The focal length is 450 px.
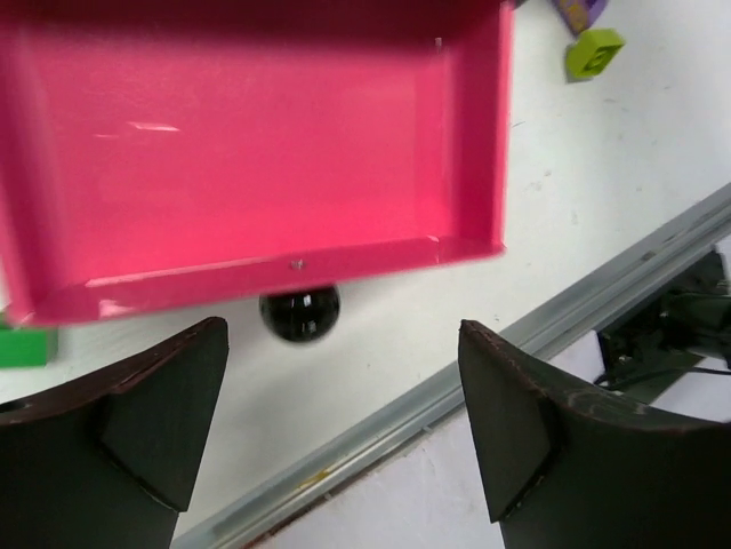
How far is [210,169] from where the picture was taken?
0.163 m

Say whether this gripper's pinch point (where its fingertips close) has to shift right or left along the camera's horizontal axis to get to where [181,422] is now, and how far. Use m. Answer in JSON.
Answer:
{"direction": "left", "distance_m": 0.039}

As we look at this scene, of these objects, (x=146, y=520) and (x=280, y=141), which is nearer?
(x=146, y=520)

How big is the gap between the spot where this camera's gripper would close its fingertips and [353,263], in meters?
0.041

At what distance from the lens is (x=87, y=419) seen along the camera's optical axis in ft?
0.243

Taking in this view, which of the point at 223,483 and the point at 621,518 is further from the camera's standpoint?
the point at 223,483

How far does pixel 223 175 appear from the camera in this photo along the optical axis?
0.165 meters

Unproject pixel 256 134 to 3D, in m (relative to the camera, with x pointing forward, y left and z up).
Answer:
(0.167, 0.038, 0.054)

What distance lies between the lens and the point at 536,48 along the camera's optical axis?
0.375 m

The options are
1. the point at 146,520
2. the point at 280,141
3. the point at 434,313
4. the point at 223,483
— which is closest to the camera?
the point at 146,520

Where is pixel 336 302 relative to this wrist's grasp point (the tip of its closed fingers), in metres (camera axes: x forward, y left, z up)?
(0.036, 0.003, 0.007)

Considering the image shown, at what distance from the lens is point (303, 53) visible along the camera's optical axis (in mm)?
167

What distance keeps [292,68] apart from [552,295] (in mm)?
328

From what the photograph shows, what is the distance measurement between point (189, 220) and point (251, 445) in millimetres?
197

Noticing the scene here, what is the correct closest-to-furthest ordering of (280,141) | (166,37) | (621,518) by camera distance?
(621,518), (166,37), (280,141)

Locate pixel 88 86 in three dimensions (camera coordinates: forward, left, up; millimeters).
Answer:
(139, 84, 60)

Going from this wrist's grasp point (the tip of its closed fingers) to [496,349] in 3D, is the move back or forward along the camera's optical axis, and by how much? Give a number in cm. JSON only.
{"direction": "back", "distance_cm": 3.8}

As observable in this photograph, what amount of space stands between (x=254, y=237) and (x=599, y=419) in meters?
0.139

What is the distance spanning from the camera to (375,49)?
0.584 ft

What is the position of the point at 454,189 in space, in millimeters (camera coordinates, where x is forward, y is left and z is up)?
(206, -45, 41)

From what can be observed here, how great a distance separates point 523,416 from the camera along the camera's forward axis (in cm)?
8.9

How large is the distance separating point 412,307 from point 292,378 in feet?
0.347

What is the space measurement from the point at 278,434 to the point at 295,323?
6.62 inches

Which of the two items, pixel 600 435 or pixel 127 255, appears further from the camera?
pixel 127 255

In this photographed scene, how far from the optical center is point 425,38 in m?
0.183

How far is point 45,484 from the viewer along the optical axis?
64 millimetres

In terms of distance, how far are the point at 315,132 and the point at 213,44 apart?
0.155ft
